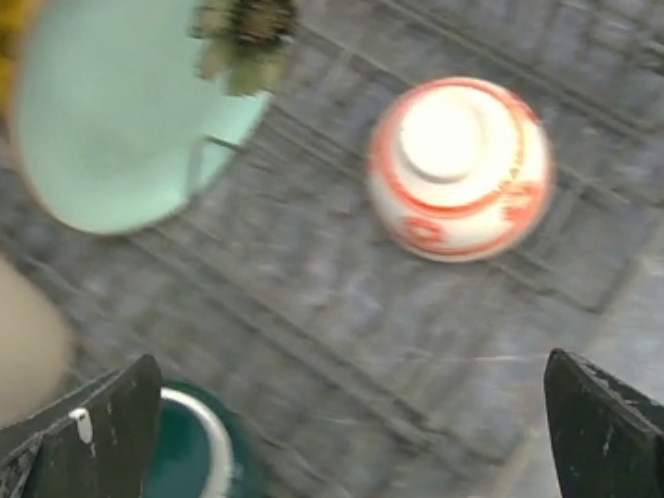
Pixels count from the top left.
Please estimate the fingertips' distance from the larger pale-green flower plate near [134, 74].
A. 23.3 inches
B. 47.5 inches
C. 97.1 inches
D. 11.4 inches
D.
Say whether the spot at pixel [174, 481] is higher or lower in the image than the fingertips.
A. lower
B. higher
A.
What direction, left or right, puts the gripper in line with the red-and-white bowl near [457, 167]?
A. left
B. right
B.
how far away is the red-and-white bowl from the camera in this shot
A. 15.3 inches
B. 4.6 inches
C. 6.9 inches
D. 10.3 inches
A.
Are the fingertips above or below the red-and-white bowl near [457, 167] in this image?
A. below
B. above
A.
